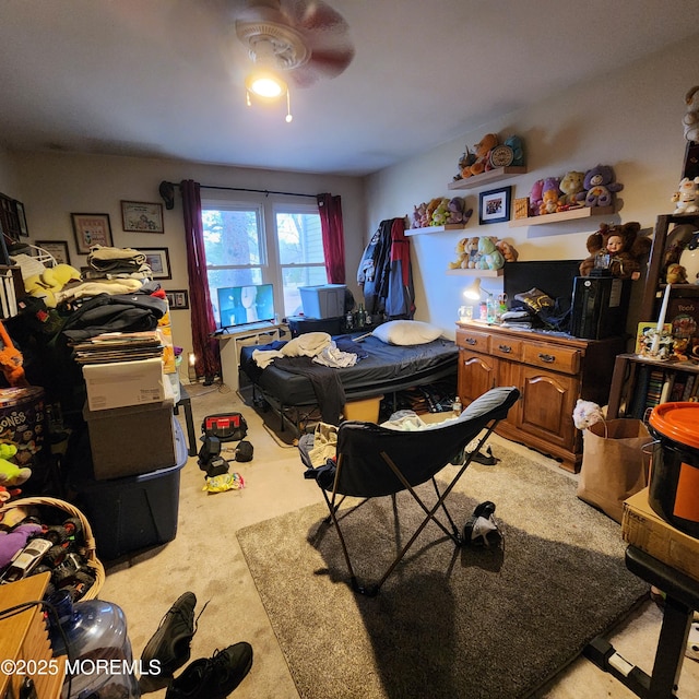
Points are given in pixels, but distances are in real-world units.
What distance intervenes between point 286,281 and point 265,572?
3902mm

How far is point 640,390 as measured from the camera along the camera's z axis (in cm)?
212

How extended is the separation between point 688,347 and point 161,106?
3684mm

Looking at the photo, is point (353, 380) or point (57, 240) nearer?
point (353, 380)

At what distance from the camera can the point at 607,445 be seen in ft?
6.44

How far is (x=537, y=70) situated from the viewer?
2.38 metres

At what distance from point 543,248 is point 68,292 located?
10.8 ft

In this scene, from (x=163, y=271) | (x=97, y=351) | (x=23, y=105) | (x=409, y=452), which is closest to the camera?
(x=409, y=452)

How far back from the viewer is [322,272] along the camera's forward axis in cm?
532

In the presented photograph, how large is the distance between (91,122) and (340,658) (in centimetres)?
386

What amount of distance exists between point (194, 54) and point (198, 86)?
405mm

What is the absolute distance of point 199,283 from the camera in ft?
14.3

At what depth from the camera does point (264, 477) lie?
251cm

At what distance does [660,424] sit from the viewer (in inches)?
35.8

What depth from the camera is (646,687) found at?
1.17 m

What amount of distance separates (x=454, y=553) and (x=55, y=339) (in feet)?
7.90

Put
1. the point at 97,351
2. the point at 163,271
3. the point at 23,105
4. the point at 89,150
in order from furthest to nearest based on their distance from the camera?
the point at 163,271
the point at 89,150
the point at 23,105
the point at 97,351

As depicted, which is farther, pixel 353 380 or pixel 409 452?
pixel 353 380

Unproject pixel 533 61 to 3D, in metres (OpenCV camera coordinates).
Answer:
(1.11, -1.73, 2.26)

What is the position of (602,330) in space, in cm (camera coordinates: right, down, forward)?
(161, -12, 239)

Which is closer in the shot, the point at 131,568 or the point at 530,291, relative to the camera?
the point at 131,568

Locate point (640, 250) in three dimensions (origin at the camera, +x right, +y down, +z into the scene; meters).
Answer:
(1.81, -0.61, 2.33)

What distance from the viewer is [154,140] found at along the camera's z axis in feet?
11.2
